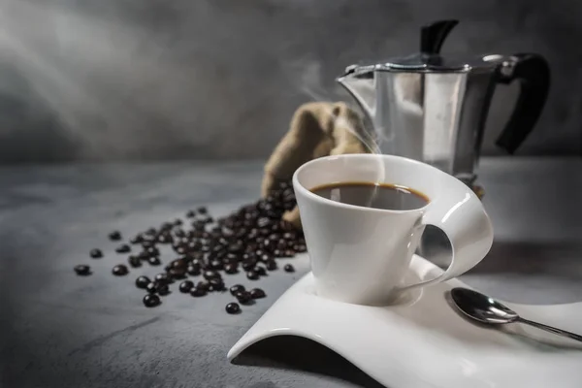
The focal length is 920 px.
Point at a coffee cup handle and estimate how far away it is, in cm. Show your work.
Position in the image: (459, 228)
Edges: (456, 276), (461, 181)
Apparent span = √((461 - 456)² + (276 - 181)²) = 95 px
Real span ≈ 5.6 cm
Depth = focal length · real span / apparent span = 920 · 5.6 / 95 = 54.2 cm
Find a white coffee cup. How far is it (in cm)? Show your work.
Position in the image: (384, 234)
Edges: (305, 228), (489, 222)
Apparent span = √((489 - 305)² + (228 - 222)²) = 184 px
Real span ≈ 11.4 cm
Depth = focal length · real span / apparent span = 920 · 11.4 / 184 = 57.0 cm
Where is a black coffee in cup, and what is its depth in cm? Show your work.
Position in the image: (372, 195)
Edges: (311, 189), (429, 200)
Apparent span = √((429 - 311)² + (200 - 189)²) = 119 px
Real span ≈ 7.8 cm
Depth = focal length · real span / apparent span = 920 · 7.8 / 119 = 60.3 cm
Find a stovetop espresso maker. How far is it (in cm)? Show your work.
Position in the image: (446, 102)
Edges: (359, 104), (545, 98)
Apparent span = √((545 - 359)² + (104 - 98)²) = 186 px
Real span ≈ 14.1 cm
Depth = focal length · real span / apparent span = 920 · 14.1 / 186 = 69.7 cm
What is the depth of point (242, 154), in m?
1.033
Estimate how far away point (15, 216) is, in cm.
83.8
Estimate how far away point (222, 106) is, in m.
1.013
